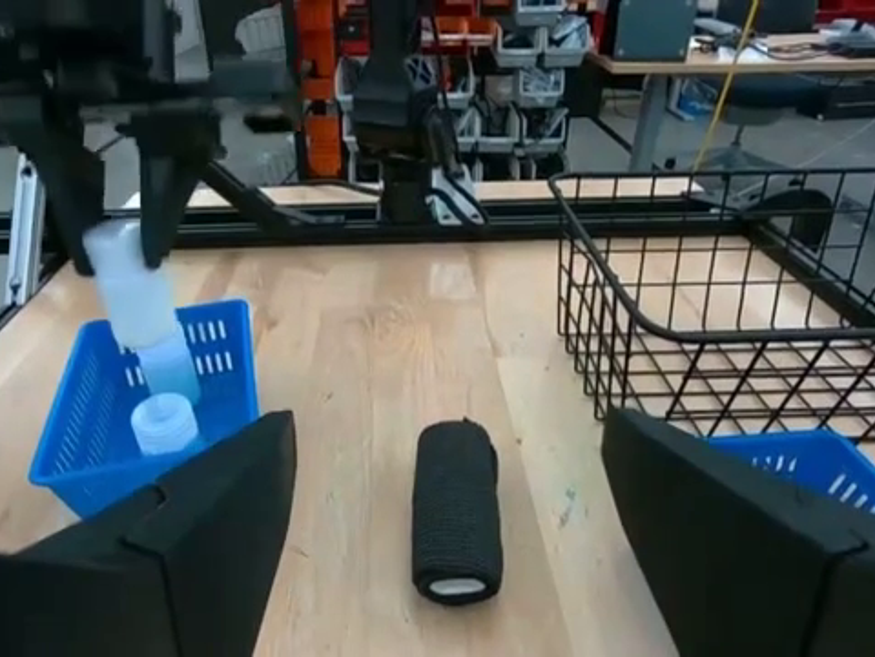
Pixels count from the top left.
Which direction, right or left from the camera's perspective, does the black roll travel if someone pushes it directly toward the small white bottle at (x=135, y=289)? Return JSON.
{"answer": "left"}
If the black roll drifted to the left in the image and the small white bottle at (x=135, y=289) didn't move, would the two get closer horizontally? Return JSON.
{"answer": "yes"}
Counting pixel rows from the top of the image, which of the small white bottle at (x=135, y=289) or the black roll has the lower row index? Return JSON.
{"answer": "the small white bottle"}
